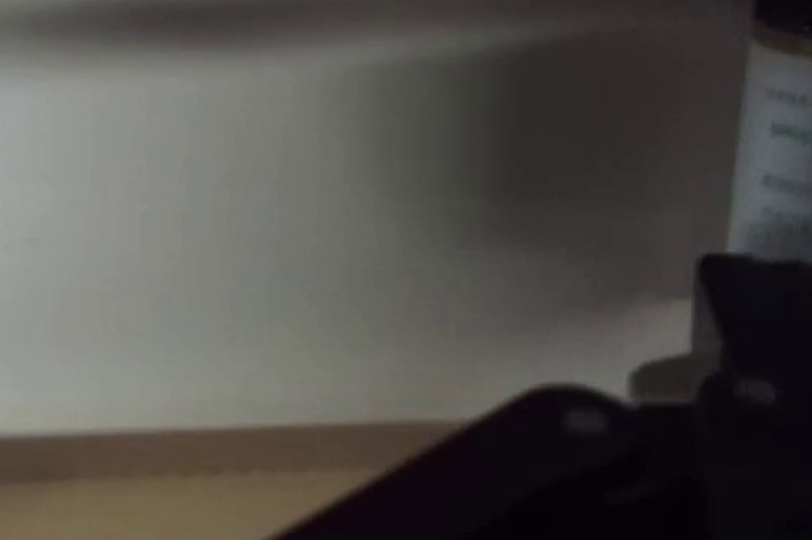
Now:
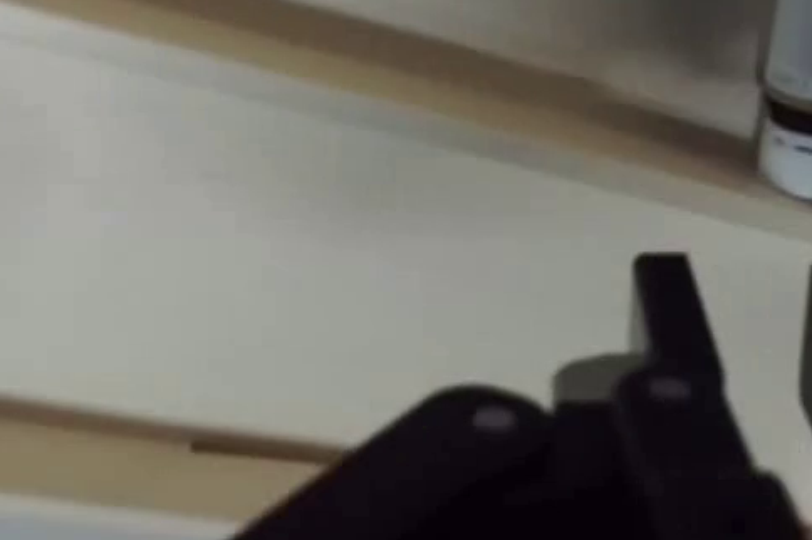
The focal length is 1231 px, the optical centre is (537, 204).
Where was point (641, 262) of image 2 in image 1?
on the gripper
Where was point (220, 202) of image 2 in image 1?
out of view
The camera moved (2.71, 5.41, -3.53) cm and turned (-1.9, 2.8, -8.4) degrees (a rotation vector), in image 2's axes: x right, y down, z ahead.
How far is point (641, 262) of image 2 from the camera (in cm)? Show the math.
Same point in image 1: it moves with the camera, so can't triangulate
Depth ≈ 16.5 cm
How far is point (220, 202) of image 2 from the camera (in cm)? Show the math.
Same point in image 1: out of view, so can't triangulate
Depth ≈ 23.3 cm
